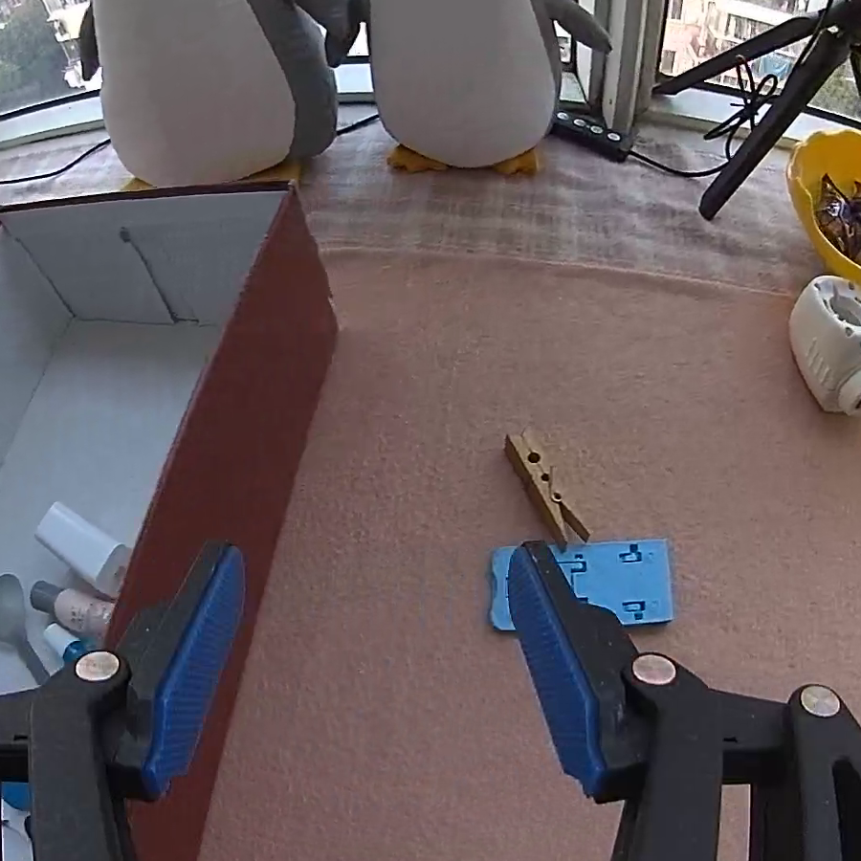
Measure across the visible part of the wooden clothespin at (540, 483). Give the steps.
True size ~ 5.4 cm
Endpoints: (511, 435), (574, 540)
Size in the image = sqrt((574 - 511)**2 + (540 - 435)**2) = 122 px
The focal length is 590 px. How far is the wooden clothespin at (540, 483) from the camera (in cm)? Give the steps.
Distance = focal length * true size / size in the image = 590 * 5.4 / 122 = 26.1 cm
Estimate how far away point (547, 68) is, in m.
0.31
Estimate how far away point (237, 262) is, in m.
0.28
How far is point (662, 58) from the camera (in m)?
0.37
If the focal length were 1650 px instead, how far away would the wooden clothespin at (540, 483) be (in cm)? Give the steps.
Distance = focal length * true size / size in the image = 1650 * 5.4 / 122 = 73.0 cm
